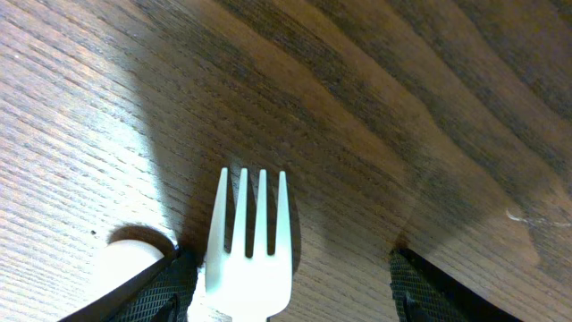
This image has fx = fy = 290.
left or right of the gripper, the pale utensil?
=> Left, as far as I can tell.
